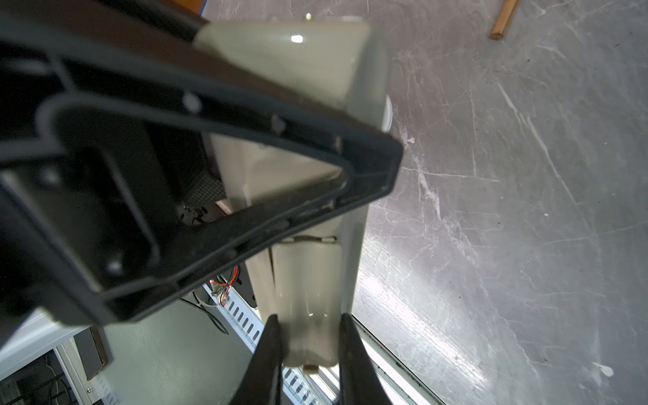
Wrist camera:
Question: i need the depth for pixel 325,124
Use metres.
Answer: ~0.05 m.

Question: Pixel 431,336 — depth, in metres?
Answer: ~0.24 m.

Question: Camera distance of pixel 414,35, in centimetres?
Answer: ~26 cm.

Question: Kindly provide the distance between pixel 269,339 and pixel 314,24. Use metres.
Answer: ~0.08 m.

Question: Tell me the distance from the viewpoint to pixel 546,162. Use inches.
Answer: ~8 in.

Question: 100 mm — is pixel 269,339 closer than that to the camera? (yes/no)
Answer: Yes.

